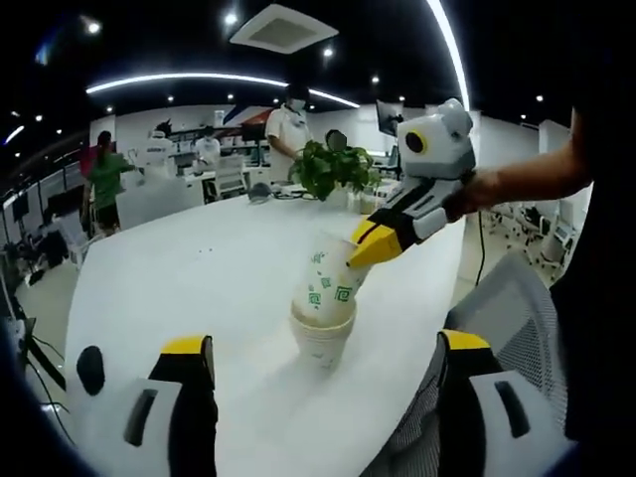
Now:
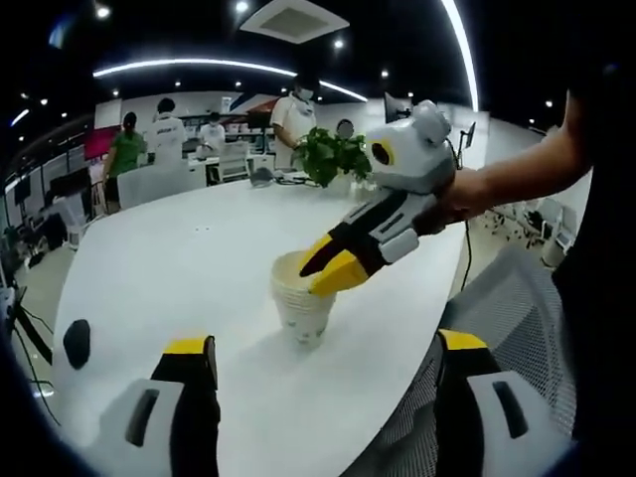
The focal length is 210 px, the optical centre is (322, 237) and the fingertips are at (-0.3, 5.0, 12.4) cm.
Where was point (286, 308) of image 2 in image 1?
[302, 330]
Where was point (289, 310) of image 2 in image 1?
[306, 332]
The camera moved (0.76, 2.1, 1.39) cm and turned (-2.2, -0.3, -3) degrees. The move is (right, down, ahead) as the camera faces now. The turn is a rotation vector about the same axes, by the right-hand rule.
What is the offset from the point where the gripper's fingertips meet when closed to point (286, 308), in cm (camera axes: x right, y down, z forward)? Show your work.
Same point in image 1: (302, 330)
Lens distortion: too large to triangulate
Estimated depth ≈ 20.1 cm
Right of the camera ≈ -3.6 cm
Down from the camera ≈ 7.1 cm
Offset = (right, down, depth) - fingertips = (-3.6, 7.1, 20.1) - (-0.3, 5.0, 12.4) = (-3.3, 2.1, 7.7) cm
Between the fingers? no
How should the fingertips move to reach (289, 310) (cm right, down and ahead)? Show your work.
Same point in image 1: (306, 332)
Lens distortion: too large to triangulate
Estimated depth ≈ 20.1 cm
Right of the camera ≈ -3.3 cm
Down from the camera ≈ 7.3 cm
Offset = (right, down, depth) - fingertips = (-3.3, 7.3, 20.1) - (-0.3, 5.0, 12.4) = (-3.0, 2.3, 7.7) cm
Between the fingers? no
